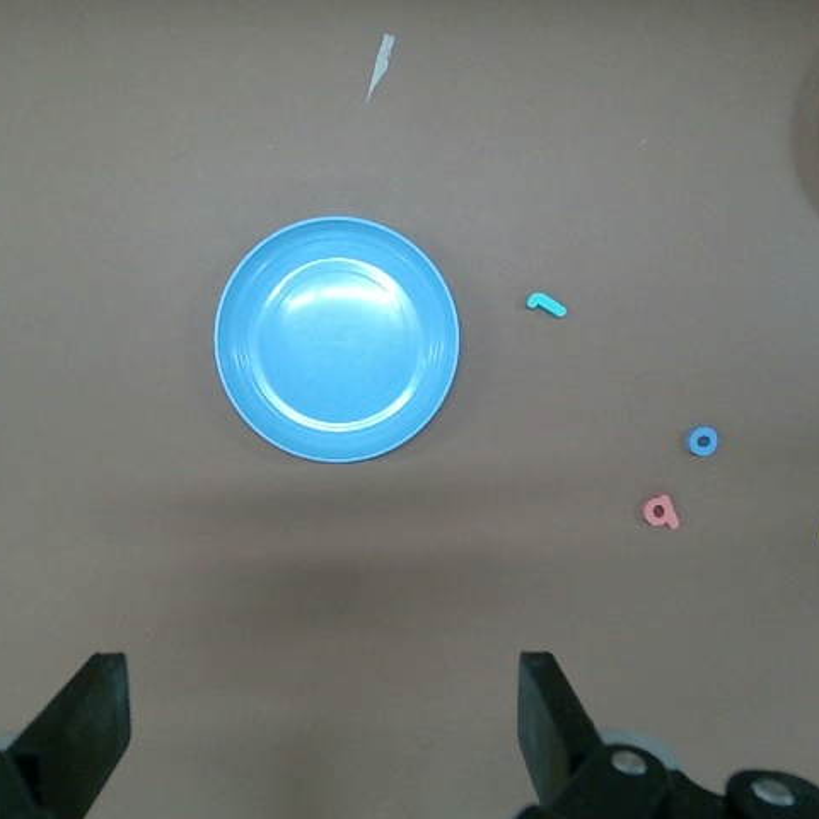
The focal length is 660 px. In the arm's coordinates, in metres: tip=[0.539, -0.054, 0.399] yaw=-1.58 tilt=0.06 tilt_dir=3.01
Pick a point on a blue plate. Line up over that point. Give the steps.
Blue plate: at (336, 331)
Going straight down, the gripper lands at: (358, 423)
Offset right in the image ≈ -0.017 m
Offset up in the image ≈ 0.076 m
Image right, in the arm's axes = (cos(yaw), sin(yaw)) = (cos(-1.58), sin(-1.58)) = (-0.009, -1.000)
Image up, in the arm's axes = (-sin(yaw), cos(yaw)) = (1.000, -0.009)
Move = offset right × image right + offset up × image up = -0.017 × (-0.009, -1.000) + 0.076 × (1.000, -0.009) = (0.076, 0.016) m
Target = tip + move = (0.539, -0.054) + (0.076, 0.016) = (0.615, -0.038) m
Distance to move = √(0.076² + 0.016²) = 0.078 m
Lined up before the move (within 0.02 m)? 0.078 ≥ 0.02, so no
